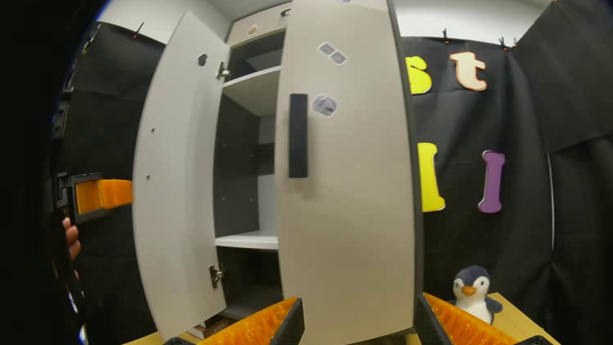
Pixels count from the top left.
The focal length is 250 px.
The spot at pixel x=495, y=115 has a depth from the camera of eighty-nine centimetres.
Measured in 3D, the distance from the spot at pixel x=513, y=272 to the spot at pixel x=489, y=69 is one hundred twenty centimetres.
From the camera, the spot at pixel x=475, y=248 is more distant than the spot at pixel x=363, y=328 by forty-eight centimetres.
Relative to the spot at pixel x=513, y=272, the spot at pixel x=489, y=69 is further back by twenty-one centimetres.
